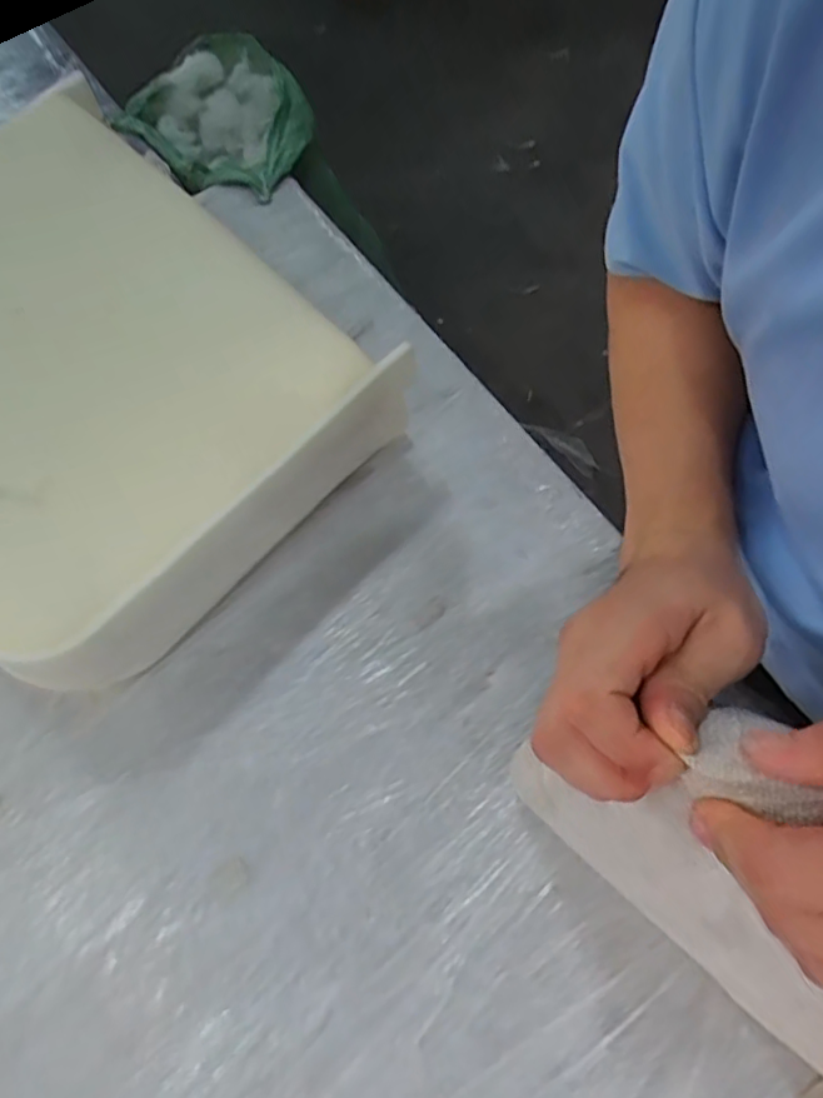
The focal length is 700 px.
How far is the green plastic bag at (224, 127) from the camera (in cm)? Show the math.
Edges: (140, 89), (269, 200)
Physical size ~ 23.1 cm
Apparent size = sqrt((269 - 140)**2 + (200 - 89)**2) = 170 px
Depth = focal length * physical size / apparent size = 700 * 23.1 / 170 = 95.1 cm
